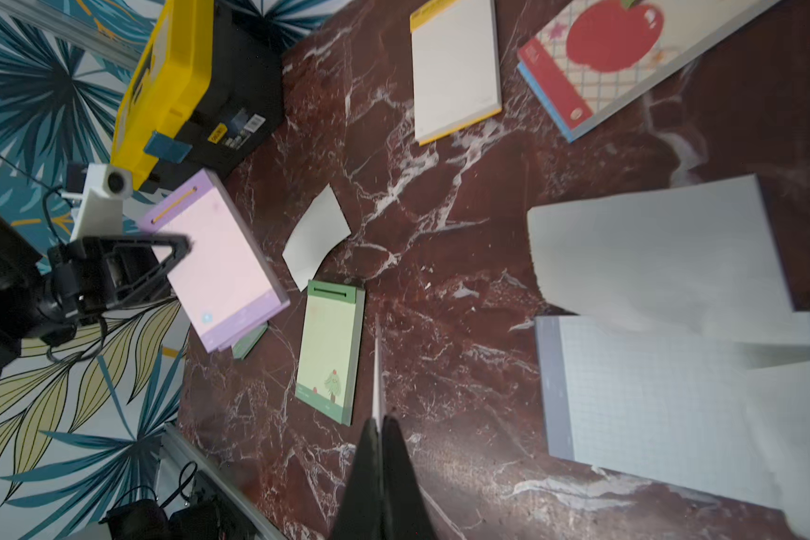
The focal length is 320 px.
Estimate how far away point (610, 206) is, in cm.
22.5
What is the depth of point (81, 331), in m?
0.621
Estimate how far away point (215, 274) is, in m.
0.308
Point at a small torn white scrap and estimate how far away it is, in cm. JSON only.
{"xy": [321, 229], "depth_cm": 44.3}
